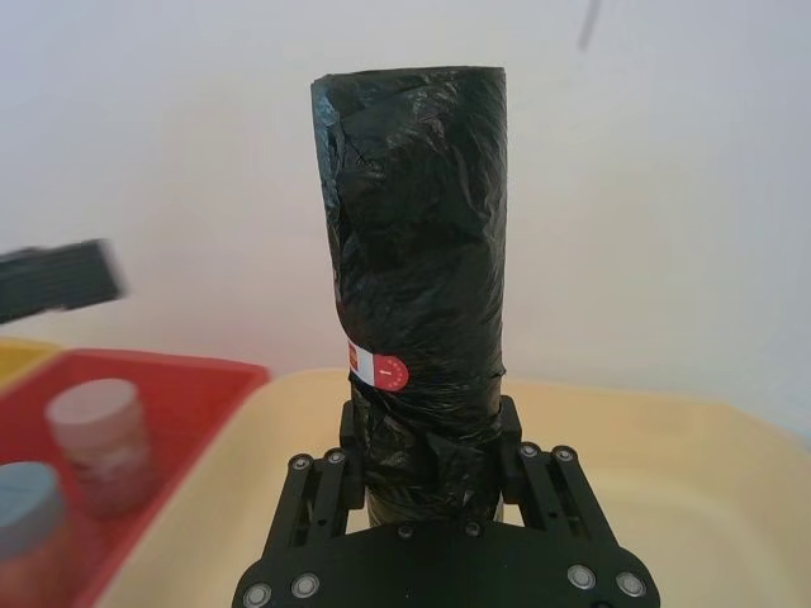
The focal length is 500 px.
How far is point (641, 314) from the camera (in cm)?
39.8
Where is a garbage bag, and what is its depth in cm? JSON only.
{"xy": [409, 139], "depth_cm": 10.2}
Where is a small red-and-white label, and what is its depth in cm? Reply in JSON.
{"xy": [384, 373], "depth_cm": 13.4}
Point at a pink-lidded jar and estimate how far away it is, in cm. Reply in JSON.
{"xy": [96, 417], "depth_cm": 31.0}
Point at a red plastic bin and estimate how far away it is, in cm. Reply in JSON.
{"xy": [190, 393], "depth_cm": 41.1}
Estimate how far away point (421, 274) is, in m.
0.117
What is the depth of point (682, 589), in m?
0.306
